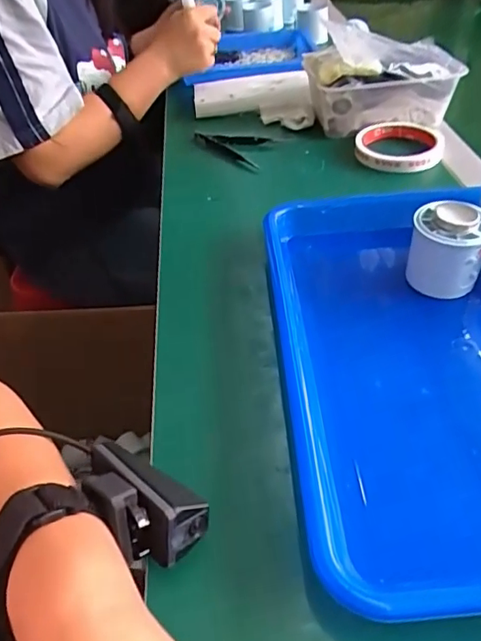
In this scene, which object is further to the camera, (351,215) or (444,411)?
(351,215)

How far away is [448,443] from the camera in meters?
0.297

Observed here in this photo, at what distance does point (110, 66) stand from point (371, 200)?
504 mm

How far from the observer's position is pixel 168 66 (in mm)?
670

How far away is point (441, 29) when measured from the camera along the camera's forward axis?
1119 millimetres

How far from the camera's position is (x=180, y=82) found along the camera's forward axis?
0.712 metres

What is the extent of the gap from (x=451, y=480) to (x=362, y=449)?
4.9 centimetres

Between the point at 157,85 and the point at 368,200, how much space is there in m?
0.388

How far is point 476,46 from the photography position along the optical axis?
118.6 centimetres

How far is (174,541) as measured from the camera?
244 mm

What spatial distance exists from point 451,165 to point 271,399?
377 mm

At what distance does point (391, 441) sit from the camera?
298 millimetres

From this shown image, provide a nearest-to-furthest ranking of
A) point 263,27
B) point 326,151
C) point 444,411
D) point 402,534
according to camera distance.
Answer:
point 402,534
point 444,411
point 326,151
point 263,27

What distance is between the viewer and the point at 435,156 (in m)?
0.542

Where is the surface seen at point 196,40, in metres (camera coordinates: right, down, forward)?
(-0.058, -0.367, 0.678)

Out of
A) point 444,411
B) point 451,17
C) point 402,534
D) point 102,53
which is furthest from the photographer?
point 451,17

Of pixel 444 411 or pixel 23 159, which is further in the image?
pixel 23 159

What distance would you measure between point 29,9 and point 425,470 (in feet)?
2.091

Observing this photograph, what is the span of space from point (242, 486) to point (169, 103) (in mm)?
557

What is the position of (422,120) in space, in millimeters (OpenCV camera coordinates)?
(207, -228, 590)

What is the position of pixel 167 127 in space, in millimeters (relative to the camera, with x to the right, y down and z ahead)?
(-96, -254, 679)

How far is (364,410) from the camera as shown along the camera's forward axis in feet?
1.031

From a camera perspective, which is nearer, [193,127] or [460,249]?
[460,249]
